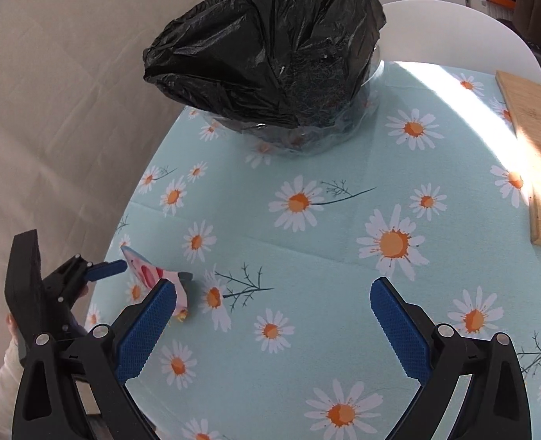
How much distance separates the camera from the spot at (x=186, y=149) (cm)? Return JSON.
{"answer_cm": 38.5}
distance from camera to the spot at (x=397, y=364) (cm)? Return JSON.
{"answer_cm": 14.5}
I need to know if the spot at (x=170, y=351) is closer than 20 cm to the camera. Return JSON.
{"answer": false}
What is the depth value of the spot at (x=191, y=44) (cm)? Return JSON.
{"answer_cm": 12.6}
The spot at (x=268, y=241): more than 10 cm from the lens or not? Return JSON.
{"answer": true}
